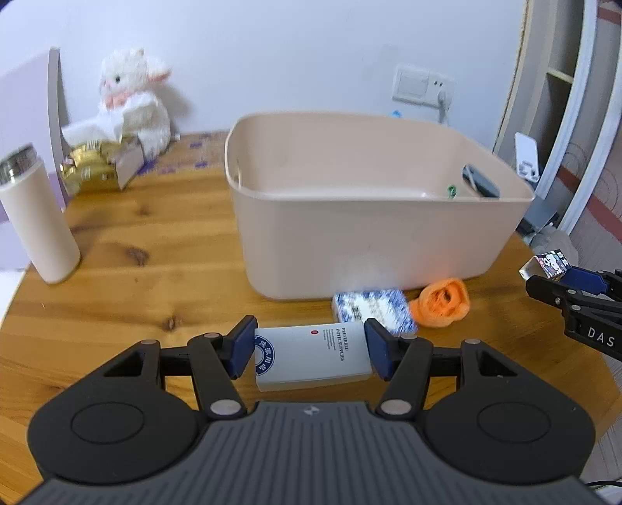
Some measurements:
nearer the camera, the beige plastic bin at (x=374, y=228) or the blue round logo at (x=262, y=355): the blue round logo
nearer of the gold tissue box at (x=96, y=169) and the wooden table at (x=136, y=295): the wooden table
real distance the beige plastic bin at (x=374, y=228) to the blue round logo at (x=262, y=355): 0.113 metres
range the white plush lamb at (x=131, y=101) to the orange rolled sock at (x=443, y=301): 0.556 metres
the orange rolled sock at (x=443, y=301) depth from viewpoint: 0.254 metres
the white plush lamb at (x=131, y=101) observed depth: 0.384 metres
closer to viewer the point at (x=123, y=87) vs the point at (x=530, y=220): the point at (x=123, y=87)
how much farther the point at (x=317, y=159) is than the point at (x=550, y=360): 0.146 metres
